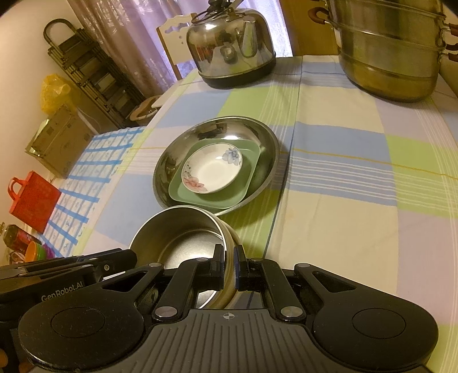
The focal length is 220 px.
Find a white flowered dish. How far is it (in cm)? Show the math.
Pixel: (212, 167)
Edges: (184, 184), (240, 151)
Size in the image = √((240 - 184)² + (184 - 151)²) = 65 px
True size ≈ 10.4 cm
Depth = focal length · true size / size in the image = 220 · 10.4 / 65 = 35.2 cm
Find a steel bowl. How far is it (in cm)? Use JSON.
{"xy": [226, 127], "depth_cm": 37.9}
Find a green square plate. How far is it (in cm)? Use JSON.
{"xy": [223, 200], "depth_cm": 32.0}
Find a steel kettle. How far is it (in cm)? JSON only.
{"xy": [229, 40], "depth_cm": 40.4}
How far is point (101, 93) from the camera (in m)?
1.68
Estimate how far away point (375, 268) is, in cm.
19.7
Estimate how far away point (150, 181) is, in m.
0.40
